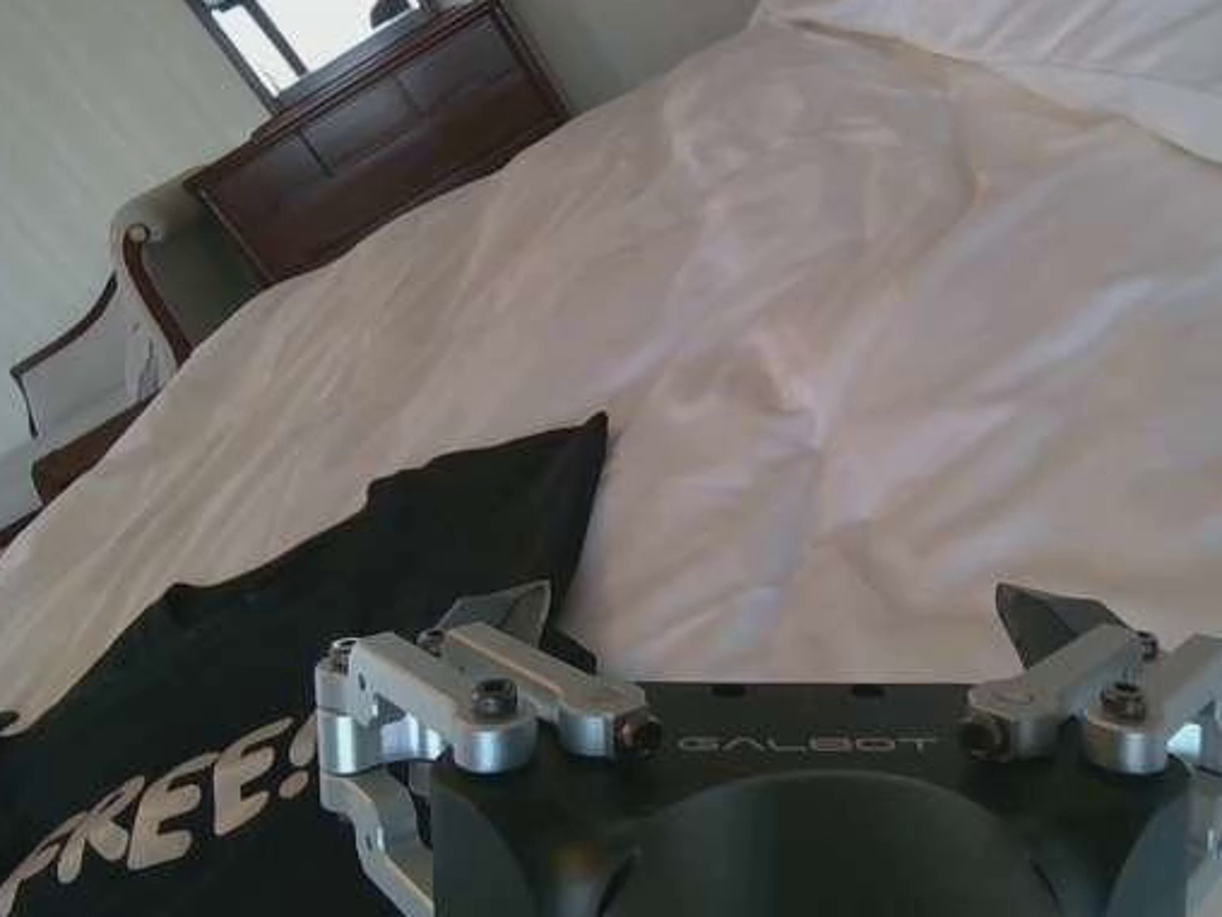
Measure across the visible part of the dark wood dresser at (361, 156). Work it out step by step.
Real span ≈ 115.3 cm
Edge pixels: (232, 237), (530, 52)
Apparent span = √((530 - 232)² + (237 - 52)²) = 351 px
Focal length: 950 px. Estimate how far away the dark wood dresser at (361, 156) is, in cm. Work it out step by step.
Distance from the camera = focal length · real span / apparent span = 950 · 115.3 / 351 = 312.1 cm
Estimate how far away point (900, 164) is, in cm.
68.6
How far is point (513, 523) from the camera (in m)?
0.526
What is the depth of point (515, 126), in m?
3.053
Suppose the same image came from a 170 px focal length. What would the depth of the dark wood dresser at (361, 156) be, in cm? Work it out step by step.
Distance from the camera = focal length · real span / apparent span = 170 · 115.3 / 351 = 55.8 cm
